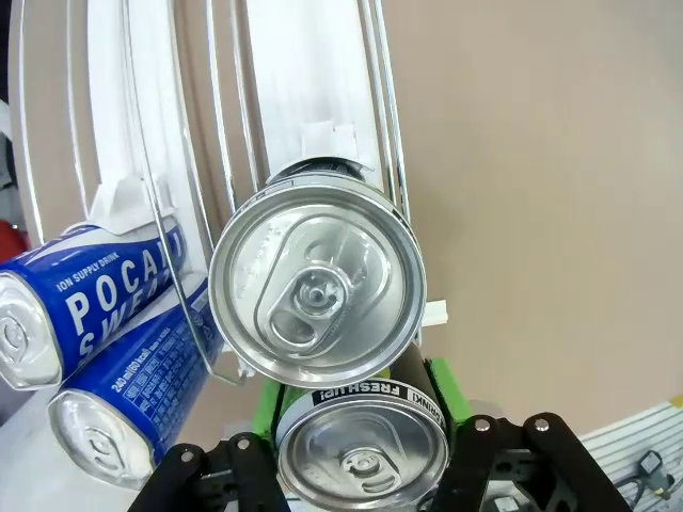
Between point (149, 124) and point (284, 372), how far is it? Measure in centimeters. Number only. 19.2
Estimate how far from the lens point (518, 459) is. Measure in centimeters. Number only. 9.1
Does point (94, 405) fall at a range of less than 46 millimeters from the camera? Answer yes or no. No
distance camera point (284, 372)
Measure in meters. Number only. 0.103
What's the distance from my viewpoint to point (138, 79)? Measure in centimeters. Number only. 19.8
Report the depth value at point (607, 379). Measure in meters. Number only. 0.283
